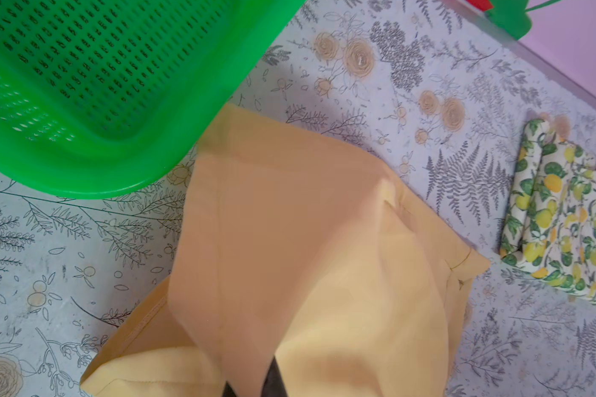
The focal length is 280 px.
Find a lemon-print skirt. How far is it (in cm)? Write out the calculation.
Position in the image: (566, 215)
Edges: (547, 284), (582, 148)
Size in pixels = sqrt((582 - 547)^2 + (284 - 148)^2) = 140 px
True size: about 19.3 cm
Depth = focal length * true size / size in pixels = 280 * 19.3 / 140 = 38.6 cm
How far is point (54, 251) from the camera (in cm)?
22.8
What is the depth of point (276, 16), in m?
0.180
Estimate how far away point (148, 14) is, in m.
0.239
